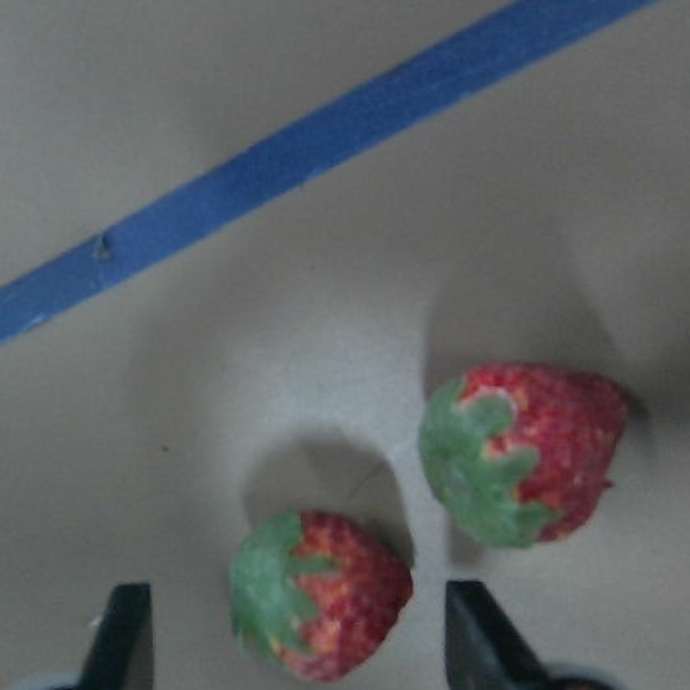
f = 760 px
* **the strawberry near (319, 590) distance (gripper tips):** 2.4cm
